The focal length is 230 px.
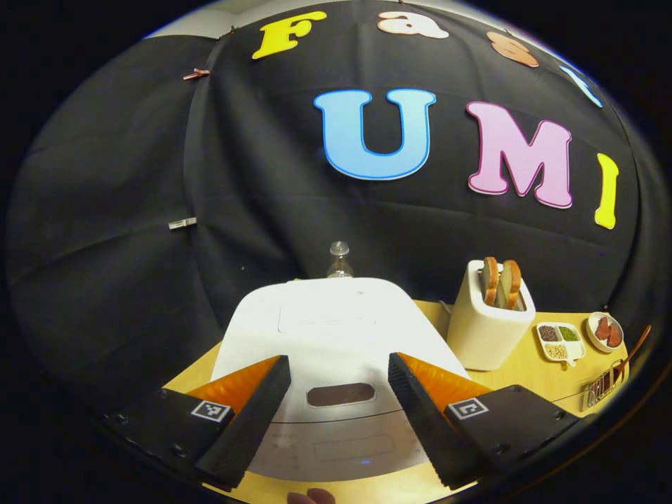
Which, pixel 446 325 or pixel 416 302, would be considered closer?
pixel 446 325

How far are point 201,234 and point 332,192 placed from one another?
0.527 metres

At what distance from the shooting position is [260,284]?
0.786 meters

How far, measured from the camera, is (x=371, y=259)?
62.7 centimetres

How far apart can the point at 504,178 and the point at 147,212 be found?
1057 millimetres

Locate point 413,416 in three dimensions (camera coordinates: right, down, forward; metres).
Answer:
(0.040, 0.095, 0.080)

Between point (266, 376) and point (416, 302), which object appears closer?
point (266, 376)

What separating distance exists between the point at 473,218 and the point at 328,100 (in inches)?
20.58

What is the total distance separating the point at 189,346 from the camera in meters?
0.713

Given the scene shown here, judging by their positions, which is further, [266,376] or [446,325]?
[446,325]

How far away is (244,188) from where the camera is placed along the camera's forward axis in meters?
0.650

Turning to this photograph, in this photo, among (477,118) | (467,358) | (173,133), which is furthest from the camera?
(173,133)

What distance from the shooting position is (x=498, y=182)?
43.2 cm

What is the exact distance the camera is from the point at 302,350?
194 millimetres

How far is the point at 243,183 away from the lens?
2.115 feet

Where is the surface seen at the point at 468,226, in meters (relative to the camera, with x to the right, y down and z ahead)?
(0.341, -0.076, 0.502)

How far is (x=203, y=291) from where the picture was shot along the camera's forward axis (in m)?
0.787

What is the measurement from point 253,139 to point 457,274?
2.471 ft

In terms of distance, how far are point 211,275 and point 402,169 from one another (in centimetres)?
79.4

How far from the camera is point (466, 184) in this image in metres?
0.469

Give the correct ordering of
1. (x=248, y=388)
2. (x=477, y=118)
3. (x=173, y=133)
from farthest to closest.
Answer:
(x=173, y=133) > (x=477, y=118) > (x=248, y=388)

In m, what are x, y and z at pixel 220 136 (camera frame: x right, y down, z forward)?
(-0.395, -0.452, 0.600)

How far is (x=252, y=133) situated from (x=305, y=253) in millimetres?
467
